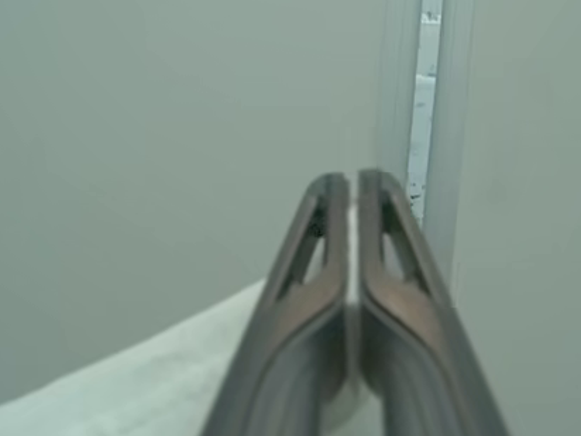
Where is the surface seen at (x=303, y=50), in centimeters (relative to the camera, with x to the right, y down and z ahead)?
(1.1, -14.3, 58.4)

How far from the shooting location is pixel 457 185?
0.55 meters

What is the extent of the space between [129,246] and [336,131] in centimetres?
20.5

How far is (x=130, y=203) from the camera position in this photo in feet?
2.06

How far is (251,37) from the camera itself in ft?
2.00

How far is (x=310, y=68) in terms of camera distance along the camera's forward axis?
1.908 feet

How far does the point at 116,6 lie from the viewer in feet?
2.17

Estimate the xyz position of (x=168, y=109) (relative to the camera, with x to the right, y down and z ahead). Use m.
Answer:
(-0.110, -0.098, 0.628)

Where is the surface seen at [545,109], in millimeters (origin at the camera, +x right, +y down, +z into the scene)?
(202, -86, 537)

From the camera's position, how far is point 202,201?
602 millimetres

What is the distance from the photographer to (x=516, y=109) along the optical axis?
539mm

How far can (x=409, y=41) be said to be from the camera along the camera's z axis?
554 millimetres

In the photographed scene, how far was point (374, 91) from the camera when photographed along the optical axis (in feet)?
1.85

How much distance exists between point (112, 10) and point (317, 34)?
216 mm
